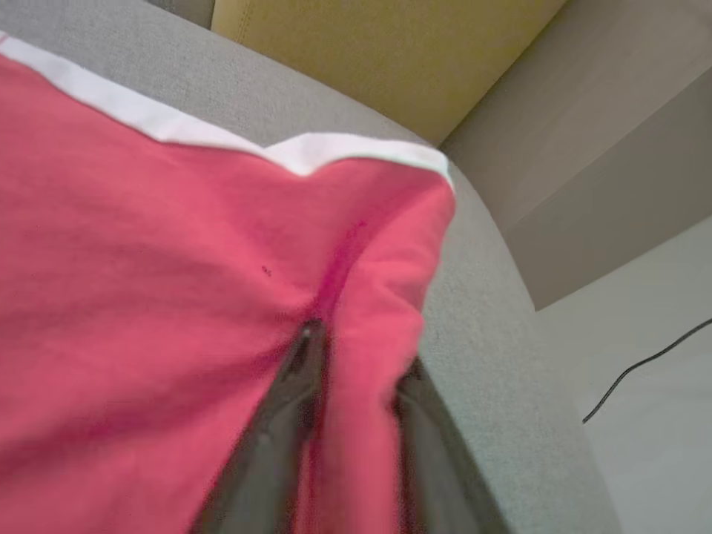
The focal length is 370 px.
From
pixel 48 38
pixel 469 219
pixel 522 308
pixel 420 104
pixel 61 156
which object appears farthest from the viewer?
pixel 420 104

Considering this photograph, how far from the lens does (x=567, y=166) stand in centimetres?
34.7

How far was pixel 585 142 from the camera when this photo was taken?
0.333 m

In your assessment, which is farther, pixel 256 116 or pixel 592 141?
pixel 592 141

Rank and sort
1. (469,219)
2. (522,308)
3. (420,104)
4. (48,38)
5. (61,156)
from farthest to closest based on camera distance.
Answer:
(420,104) > (469,219) > (522,308) > (48,38) > (61,156)

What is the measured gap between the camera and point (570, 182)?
350 millimetres

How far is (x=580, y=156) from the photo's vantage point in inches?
13.29

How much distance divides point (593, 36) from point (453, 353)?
32.2 cm

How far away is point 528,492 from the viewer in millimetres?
177

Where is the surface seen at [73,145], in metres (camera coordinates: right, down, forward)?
(-0.120, -0.052, 0.151)

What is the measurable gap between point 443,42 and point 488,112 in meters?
0.096

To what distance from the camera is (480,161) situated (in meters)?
0.429

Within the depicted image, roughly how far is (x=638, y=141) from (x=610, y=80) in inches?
2.29

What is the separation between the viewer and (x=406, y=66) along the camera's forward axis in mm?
383

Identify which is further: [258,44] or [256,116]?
[258,44]

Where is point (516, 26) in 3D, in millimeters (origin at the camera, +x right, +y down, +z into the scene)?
(161, -241, 366)

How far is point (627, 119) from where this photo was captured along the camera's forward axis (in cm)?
30.6

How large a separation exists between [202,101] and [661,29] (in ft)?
1.152

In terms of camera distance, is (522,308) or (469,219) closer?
(522,308)

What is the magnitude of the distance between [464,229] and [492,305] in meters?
0.077

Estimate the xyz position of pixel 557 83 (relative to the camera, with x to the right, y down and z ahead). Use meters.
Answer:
(0.194, -0.177, 0.355)

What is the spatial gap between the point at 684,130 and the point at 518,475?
0.327 meters

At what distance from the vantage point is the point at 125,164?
154 millimetres
